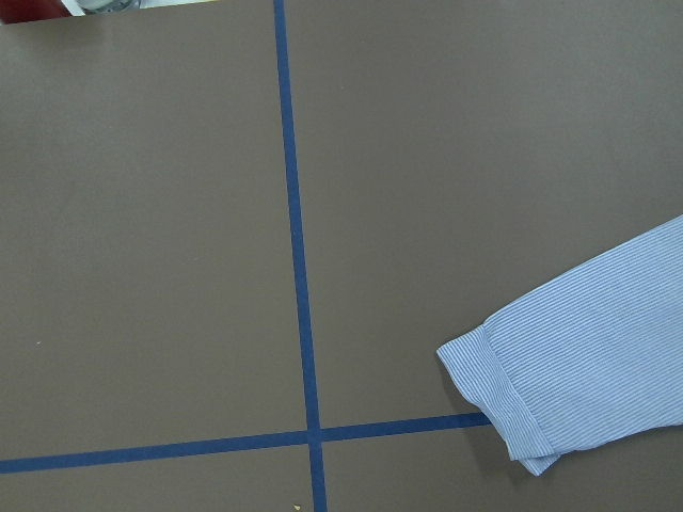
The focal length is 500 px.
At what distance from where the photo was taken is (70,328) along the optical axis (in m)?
0.412

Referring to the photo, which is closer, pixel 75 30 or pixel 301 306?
pixel 301 306

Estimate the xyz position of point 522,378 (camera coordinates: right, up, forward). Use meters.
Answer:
(0.143, -0.094, 0.393)

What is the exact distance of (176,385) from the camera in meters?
0.401

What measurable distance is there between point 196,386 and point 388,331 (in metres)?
0.162

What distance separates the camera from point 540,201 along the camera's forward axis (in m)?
0.427

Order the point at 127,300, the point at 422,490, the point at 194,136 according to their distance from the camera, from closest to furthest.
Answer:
the point at 422,490
the point at 127,300
the point at 194,136

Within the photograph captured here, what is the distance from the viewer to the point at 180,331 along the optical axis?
0.410 metres

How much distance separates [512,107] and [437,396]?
263 mm

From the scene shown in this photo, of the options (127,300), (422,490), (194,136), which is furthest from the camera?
(194,136)

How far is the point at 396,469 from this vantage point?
0.384m

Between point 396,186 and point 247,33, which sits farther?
point 247,33

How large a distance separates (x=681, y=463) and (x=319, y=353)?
0.293 m

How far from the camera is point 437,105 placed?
0.448 m

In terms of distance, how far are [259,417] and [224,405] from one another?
3.0 centimetres

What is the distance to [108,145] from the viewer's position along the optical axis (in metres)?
0.446

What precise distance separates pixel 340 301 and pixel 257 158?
14.8 cm

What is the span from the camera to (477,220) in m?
0.425

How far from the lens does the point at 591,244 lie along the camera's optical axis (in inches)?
16.48

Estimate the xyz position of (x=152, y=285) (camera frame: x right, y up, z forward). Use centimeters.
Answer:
(-16.0, -2.2, 41.8)

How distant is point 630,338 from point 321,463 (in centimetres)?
26.6

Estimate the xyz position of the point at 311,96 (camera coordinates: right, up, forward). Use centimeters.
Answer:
(-2.8, 14.8, 45.3)

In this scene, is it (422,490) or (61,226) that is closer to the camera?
(422,490)
